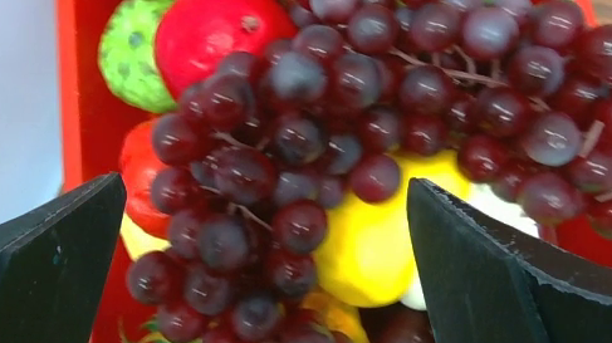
Query: From where this photo was taken, how far away is the red tray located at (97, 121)? Roughly is fine.
Result: about 12 in
Query: I'm aiming for the red tray: left or right from here?
Result: left
